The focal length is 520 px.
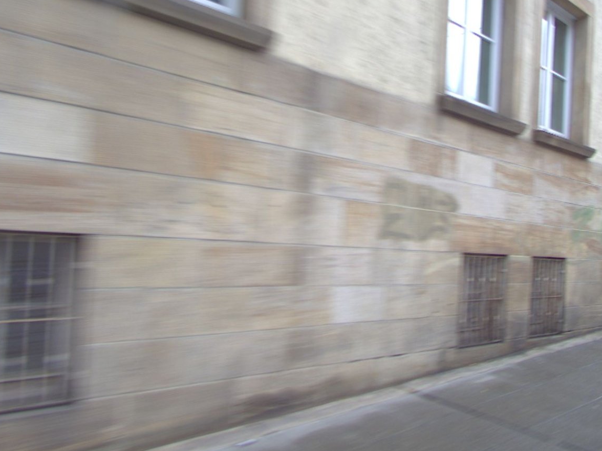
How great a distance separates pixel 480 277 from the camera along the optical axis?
564cm

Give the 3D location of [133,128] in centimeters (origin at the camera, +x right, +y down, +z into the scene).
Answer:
(-102, -57, 320)

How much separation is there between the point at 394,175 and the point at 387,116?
499 mm

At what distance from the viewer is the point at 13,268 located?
9.81ft

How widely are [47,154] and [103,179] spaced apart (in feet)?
1.03

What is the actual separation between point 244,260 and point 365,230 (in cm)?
119

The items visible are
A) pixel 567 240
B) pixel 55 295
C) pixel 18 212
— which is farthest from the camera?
pixel 567 240

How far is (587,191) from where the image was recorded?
273 inches

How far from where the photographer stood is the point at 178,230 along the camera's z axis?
132 inches

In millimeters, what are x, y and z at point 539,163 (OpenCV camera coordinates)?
(2840, -710, 6146)

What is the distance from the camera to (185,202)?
3385 millimetres

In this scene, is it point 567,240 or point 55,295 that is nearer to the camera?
point 55,295

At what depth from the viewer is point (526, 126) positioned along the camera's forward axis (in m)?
5.76

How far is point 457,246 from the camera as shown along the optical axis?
517cm

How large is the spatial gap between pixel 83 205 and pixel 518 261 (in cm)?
472

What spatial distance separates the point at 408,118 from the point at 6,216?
3.33 meters

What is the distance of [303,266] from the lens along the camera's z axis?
401 centimetres

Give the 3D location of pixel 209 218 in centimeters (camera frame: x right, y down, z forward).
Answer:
(-61, -4, 350)

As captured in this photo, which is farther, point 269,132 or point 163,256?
point 269,132

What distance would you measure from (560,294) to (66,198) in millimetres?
6050

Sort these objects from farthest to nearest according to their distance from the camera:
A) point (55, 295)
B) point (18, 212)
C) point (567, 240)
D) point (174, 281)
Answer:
1. point (567, 240)
2. point (174, 281)
3. point (55, 295)
4. point (18, 212)

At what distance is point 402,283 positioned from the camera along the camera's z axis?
4.68 metres

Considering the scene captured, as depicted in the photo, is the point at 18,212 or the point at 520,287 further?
the point at 520,287
